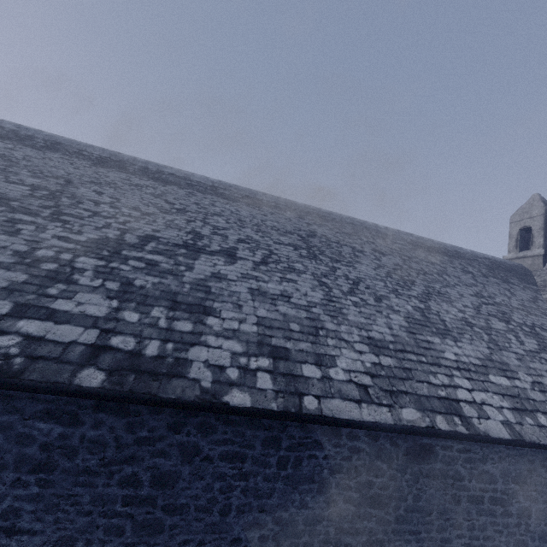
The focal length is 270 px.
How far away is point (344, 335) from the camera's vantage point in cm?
587

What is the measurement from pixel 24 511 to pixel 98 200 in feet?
22.0

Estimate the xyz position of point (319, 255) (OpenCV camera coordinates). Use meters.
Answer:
(1.43, -0.57, 8.55)

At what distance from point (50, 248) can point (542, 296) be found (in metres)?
16.7

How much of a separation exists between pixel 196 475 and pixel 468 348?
6759 mm

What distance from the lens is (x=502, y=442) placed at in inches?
195

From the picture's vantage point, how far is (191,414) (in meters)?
4.03

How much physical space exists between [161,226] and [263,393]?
526cm

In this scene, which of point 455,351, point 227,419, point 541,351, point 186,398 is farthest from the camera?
point 541,351

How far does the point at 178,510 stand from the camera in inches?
152

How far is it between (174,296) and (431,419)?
517 cm

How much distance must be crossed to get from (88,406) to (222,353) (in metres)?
1.95

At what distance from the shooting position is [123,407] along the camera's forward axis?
384 centimetres

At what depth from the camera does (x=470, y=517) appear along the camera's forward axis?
4.86 metres

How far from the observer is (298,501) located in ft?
13.9

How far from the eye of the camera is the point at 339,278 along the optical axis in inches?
303

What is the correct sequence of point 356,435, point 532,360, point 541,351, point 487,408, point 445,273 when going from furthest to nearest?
1. point 445,273
2. point 541,351
3. point 532,360
4. point 487,408
5. point 356,435

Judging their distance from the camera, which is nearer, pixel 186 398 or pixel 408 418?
pixel 186 398

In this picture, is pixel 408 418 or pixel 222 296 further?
pixel 222 296

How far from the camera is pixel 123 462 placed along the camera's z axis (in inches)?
148

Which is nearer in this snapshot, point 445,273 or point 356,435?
point 356,435

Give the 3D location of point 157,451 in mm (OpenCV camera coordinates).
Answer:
(-1638, 2521, 3869)

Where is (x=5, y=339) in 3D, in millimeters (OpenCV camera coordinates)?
(-3695, 913, 3771)
